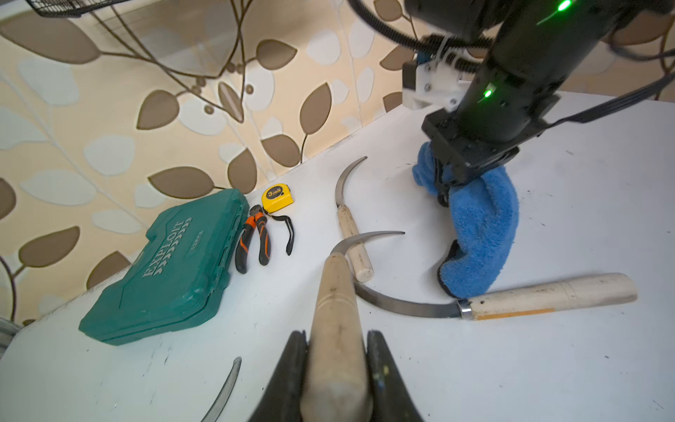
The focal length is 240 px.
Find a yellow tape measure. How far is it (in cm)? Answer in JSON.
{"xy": [277, 198], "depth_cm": 44.8}
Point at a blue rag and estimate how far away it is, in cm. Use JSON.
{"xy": [483, 204], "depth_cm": 22.5}
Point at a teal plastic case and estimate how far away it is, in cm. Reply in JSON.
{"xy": [167, 295], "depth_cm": 31.1}
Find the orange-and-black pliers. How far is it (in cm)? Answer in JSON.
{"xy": [256, 220], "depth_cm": 42.8}
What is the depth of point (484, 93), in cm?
19.7
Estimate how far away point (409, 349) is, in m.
0.232
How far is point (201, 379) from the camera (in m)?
0.275
